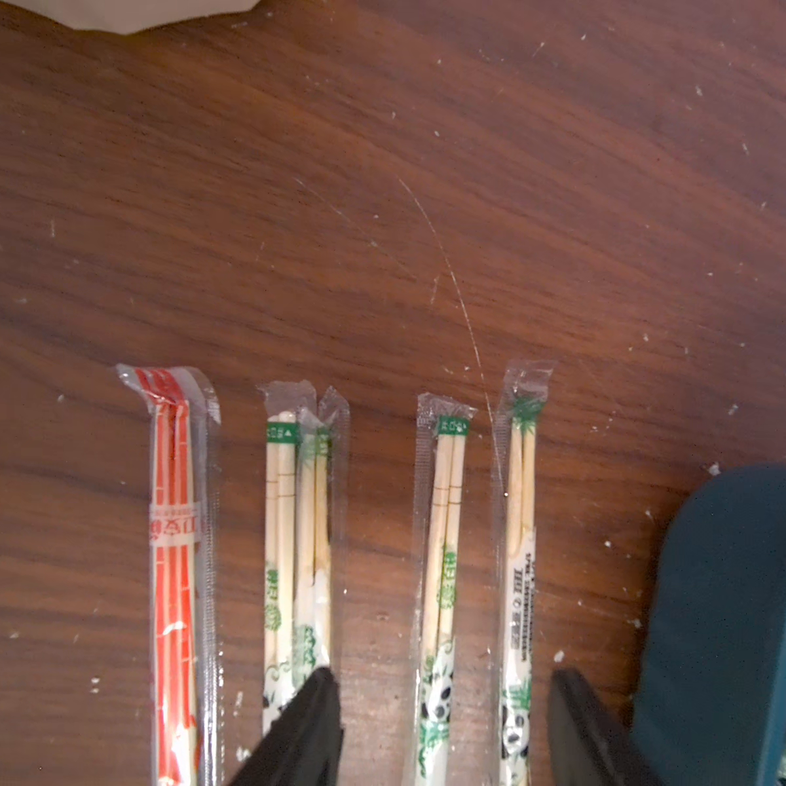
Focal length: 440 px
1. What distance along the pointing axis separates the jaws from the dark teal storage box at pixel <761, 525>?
4.0 cm
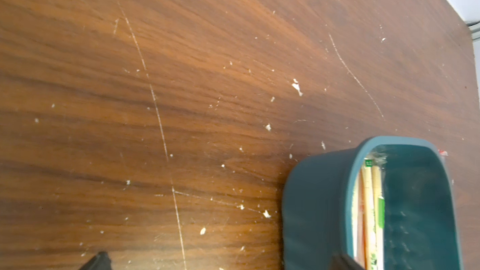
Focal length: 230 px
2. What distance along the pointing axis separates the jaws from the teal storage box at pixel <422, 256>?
8.1 cm
